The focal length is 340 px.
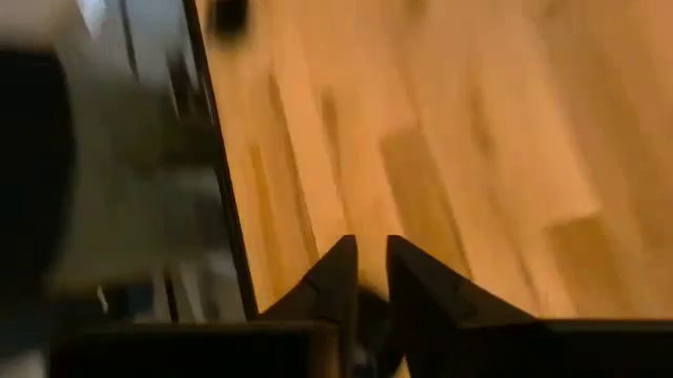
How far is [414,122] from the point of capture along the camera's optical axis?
27.9cm

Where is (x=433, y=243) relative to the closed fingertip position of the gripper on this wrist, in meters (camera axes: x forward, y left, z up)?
(0.161, -0.061, -0.024)

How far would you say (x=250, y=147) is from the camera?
37.3 centimetres

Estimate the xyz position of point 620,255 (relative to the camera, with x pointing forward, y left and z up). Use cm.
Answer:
(20.9, -17.2, -4.1)

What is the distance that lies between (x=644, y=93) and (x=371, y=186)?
19.1cm

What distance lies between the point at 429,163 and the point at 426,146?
1.4cm

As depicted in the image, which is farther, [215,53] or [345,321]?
[215,53]

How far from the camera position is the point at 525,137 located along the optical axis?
0.238 metres

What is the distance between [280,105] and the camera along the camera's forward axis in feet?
1.160

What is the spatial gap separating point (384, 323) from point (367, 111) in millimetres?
183

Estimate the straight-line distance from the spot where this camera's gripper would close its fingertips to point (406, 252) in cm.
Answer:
2.0

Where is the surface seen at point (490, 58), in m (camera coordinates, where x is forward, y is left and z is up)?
(0.250, -0.109, 0.097)

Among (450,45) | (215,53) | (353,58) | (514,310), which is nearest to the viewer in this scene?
(514,310)

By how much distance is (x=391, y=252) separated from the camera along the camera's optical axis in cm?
9.5

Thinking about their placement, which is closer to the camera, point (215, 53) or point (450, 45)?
point (450, 45)

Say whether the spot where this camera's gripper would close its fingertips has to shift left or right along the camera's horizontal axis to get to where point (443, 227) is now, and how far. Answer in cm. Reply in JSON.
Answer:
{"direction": "right", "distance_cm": 6.7}

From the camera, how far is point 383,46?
0.295 m

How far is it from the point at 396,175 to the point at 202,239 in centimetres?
26.3

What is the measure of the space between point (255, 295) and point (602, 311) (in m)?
0.302

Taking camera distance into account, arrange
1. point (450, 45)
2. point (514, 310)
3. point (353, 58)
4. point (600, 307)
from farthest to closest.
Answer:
1. point (353, 58)
2. point (450, 45)
3. point (600, 307)
4. point (514, 310)

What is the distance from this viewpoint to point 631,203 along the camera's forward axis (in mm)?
207

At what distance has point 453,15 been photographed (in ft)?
0.866

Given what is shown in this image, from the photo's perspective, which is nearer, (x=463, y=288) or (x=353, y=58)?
(x=463, y=288)

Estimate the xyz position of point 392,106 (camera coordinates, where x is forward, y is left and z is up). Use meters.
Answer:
(0.289, -0.042, 0.070)

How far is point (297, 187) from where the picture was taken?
13.39 inches

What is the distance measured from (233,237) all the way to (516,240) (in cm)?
28.6

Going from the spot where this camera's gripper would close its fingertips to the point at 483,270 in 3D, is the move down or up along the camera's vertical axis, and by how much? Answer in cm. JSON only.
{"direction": "down", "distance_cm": 4.2}
